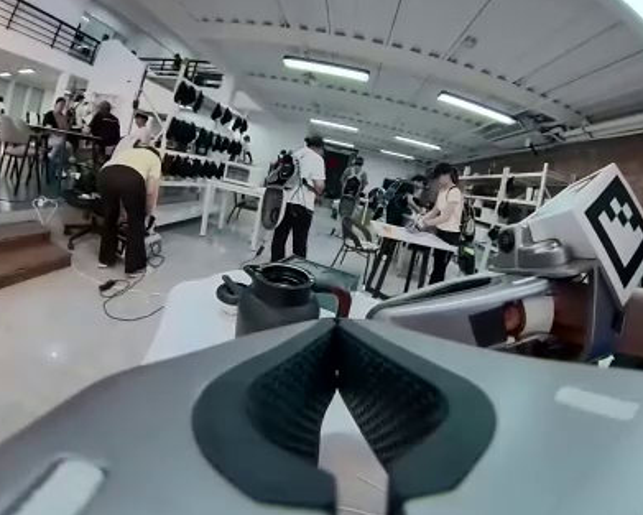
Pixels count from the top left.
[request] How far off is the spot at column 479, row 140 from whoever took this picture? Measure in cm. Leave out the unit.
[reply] 359
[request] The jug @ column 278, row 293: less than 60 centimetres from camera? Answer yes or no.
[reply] Yes.
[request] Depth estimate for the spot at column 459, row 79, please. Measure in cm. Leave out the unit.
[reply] 226
